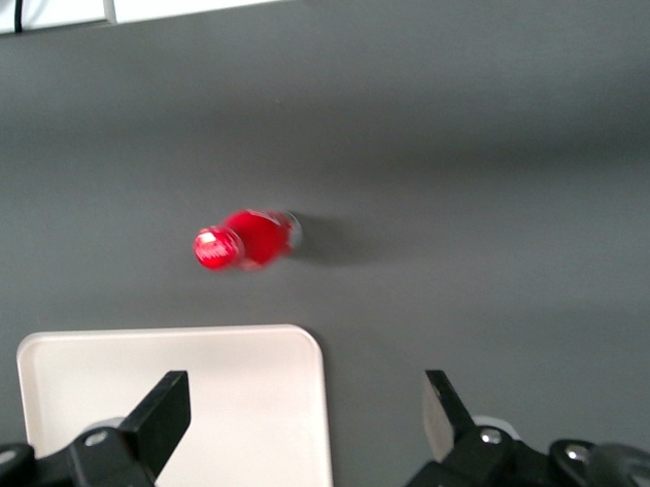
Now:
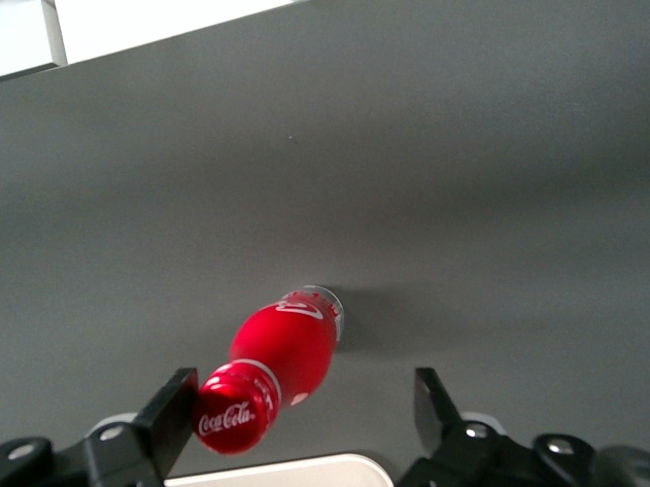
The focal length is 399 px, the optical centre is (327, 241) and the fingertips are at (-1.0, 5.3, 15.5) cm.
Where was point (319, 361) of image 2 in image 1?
[270, 247]
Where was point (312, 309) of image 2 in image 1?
[273, 218]
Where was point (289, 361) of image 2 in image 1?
[252, 240]
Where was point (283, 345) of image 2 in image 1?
[247, 228]
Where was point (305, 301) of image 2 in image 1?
[270, 213]
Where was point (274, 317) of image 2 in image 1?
[247, 215]
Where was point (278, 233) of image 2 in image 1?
[261, 169]
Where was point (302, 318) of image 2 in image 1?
[265, 221]
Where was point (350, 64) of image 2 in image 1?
[329, 51]
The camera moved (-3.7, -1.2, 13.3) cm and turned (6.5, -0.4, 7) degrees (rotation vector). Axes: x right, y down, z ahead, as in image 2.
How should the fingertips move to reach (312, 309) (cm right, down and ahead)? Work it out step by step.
Same point in image 1: (273, 218)
Lens distortion: small
Without the rotation = (273, 218) rotated by (-6.5, 0.4, -7) degrees = (276, 270)
Parallax in y = 270 - 309 = -39 px
Pixels from centre = 270 - 241 = 29 px
Depth = (focal length · move down - pixels from centre · move ahead) / parallax = (399 · (-1.2) - 29 · 13.3) / (-39) = (-478.8 - 385.7) / (-39) = -864.5 / (-39) = 22.2 cm
Right of the camera = (x - centre x) · depth / focal length = (312 - 327) · 22.2 / 399 = -0.8 cm
Down from the camera = (y - centre y) · depth / focal length = (309 - 241) · 22.2 / 399 = 3.8 cm
Offset = (right, down, depth) - fingertips = (-0.8, 3.8, 22.2) - (-1.0, 5.3, 15.5) = (0.2, -1.5, 6.7) cm
Between the fingers? no
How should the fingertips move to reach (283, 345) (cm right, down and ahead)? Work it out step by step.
Same point in image 1: (247, 228)
Lens distortion: small
Without the rotation = (247, 228) rotated by (-6.5, 0.4, -7) degrees = (251, 283)
Parallax in y = 283 - 345 = -62 px
Pixels from centre = 283 - 241 = 42 px
Depth = (focal length · move down - pixels from centre · move ahead) / parallax = (399 · (-1.2) - 42 · 13.3) / (-62) = (-478.8 - 558.6) / (-62) = -1037.4 / (-62) = 16.7 cm
Right of the camera = (x - centre x) · depth / focal length = (283 - 327) · 16.7 / 399 = -1.8 cm
Down from the camera = (y - centre y) · depth / focal length = (345 - 241) · 16.7 / 399 = 4.4 cm
Offset = (right, down, depth) - fingertips = (-1.8, 4.4, 16.7) - (-1.0, 5.3, 15.5) = (-0.8, -0.9, 1.2) cm
Between the fingers? maybe
